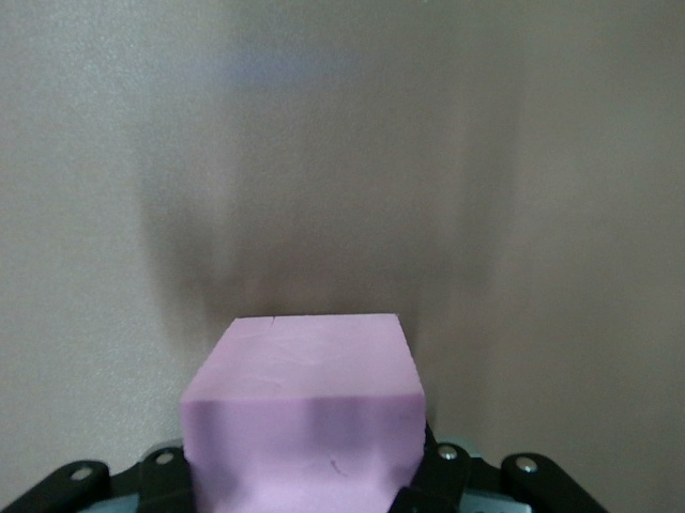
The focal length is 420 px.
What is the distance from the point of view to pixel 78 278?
5.92 inches

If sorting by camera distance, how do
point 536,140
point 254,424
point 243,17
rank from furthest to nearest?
point 536,140 → point 243,17 → point 254,424

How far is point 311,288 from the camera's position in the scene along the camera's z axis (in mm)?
171

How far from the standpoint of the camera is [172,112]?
145 millimetres

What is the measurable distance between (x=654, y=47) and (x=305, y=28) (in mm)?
155

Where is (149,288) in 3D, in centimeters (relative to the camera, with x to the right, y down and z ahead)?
(-7.4, 1.1, 15.7)

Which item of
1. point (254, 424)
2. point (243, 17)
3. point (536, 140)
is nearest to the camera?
point (254, 424)

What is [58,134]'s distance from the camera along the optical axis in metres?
0.139

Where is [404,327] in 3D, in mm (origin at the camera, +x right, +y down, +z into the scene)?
(26, 31, 184)

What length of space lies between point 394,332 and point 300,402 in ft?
0.167

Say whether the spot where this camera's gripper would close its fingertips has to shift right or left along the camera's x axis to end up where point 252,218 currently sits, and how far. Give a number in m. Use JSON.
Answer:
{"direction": "left", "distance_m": 0.025}

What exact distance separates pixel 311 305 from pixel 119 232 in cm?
7.8

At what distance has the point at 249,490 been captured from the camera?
107 mm

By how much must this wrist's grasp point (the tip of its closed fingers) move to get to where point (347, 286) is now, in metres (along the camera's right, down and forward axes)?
(0.012, -0.048, 0.010)

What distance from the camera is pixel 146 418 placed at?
0.547 ft

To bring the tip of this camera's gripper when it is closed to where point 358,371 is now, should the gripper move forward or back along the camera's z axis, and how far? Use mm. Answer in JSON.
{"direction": "back", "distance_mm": 47}

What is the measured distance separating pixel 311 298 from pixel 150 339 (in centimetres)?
6.5

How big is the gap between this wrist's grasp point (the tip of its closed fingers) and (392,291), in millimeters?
57

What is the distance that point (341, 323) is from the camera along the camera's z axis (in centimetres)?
15.4

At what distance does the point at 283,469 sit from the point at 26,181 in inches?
5.03

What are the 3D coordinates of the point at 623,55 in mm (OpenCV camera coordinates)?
(122, -89, 179)

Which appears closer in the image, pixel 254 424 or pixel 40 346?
pixel 254 424

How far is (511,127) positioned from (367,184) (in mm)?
67

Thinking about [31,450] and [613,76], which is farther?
[613,76]

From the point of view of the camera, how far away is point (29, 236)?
144mm

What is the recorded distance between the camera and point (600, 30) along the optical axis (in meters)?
0.175

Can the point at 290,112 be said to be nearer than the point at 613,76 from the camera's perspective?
Yes
